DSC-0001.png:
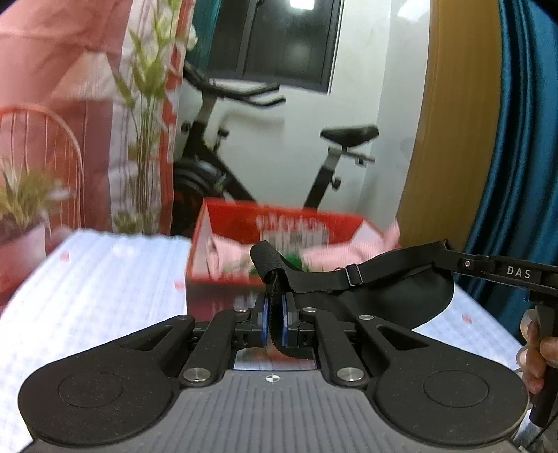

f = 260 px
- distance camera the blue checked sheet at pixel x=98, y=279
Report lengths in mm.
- Estimated at 366 mm.
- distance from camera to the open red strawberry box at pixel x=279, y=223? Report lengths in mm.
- 452 mm or so.
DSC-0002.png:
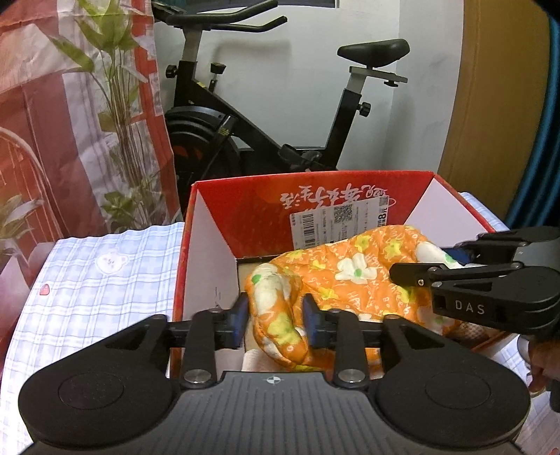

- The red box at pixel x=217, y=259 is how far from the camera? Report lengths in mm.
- The depth is 254 mm.
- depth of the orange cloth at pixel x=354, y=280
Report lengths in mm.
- Maybe 206 mm.
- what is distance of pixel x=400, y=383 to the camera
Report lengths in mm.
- The depth is 53 mm.
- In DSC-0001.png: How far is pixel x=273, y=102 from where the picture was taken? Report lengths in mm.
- Roughly 1109 mm from the viewpoint.
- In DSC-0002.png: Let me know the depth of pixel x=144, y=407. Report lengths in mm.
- About 44 mm.
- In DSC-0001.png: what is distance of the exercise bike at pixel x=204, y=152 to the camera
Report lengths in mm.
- Looks like 1036 mm.
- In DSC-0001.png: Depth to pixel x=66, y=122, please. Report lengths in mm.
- Close to 384 mm.
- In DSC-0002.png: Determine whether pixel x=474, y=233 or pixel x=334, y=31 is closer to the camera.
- Pixel x=474, y=233 is in front.
